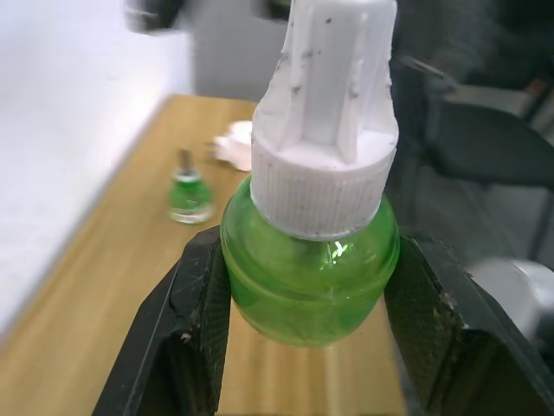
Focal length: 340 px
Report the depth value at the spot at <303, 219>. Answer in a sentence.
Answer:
From where the picture was taken, the spot at <303, 219> is about 2.5 inches away.
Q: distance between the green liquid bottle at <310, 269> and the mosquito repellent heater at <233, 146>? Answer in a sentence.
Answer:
A string stretched from the green liquid bottle at <310, 269> to the mosquito repellent heater at <233, 146> would measure 14.6 inches.
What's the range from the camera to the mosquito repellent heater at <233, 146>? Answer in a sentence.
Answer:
The picture puts the mosquito repellent heater at <233, 146> at a depth of 16.7 inches.
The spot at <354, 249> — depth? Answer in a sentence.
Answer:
The spot at <354, 249> lies at roughly 2.7 inches from the camera.
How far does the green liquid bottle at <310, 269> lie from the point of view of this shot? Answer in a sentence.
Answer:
The camera sees the green liquid bottle at <310, 269> at a depth of 2.6 inches.
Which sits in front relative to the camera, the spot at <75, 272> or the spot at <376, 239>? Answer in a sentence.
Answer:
In this photo, of the spot at <75, 272> and the spot at <376, 239>, the one closer to the camera is the spot at <376, 239>.
